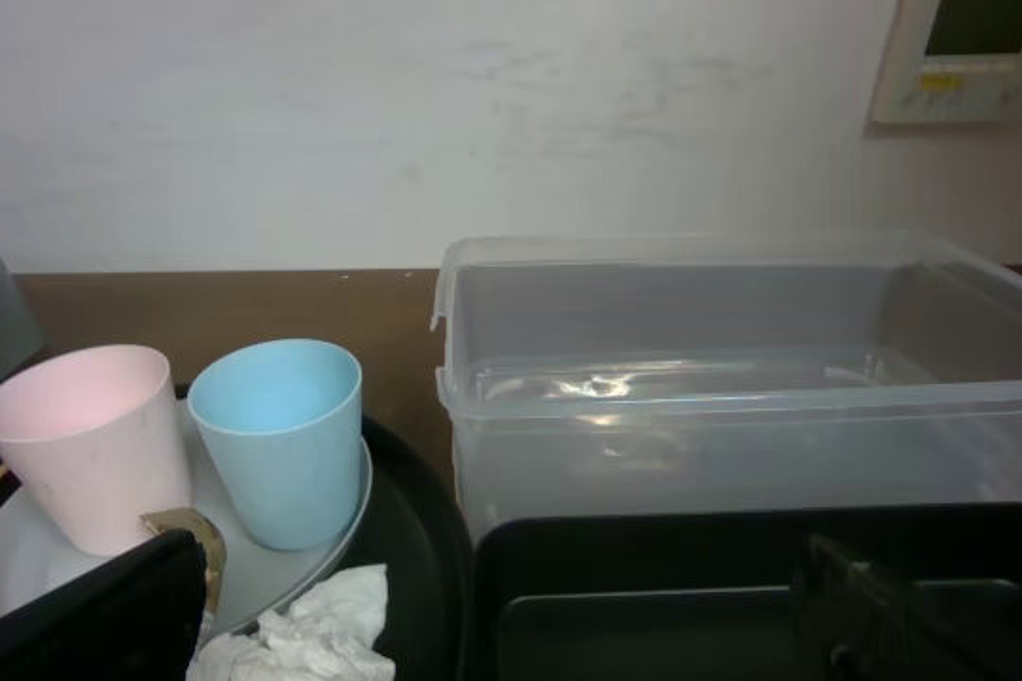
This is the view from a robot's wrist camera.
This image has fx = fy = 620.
One statement says the light-blue cup is right of the image centre; another says it is left. Which should be accepted, the second or the first? -> The second
Is a right pan the correct fix for the light-blue cup being off-centre? -> No
